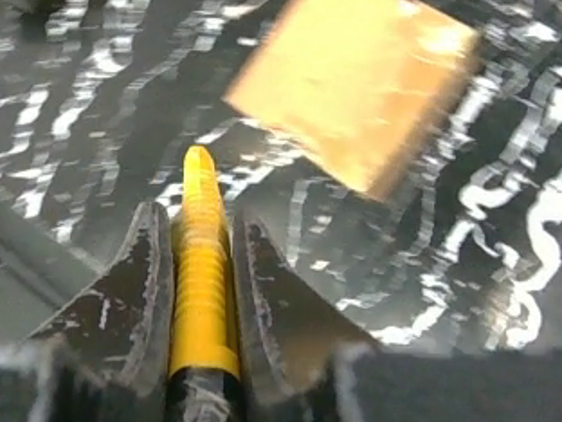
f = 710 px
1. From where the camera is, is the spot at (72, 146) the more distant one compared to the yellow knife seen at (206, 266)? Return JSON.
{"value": true}
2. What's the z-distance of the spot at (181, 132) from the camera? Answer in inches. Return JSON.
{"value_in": 20}
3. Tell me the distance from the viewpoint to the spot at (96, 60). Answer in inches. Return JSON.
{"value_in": 21}
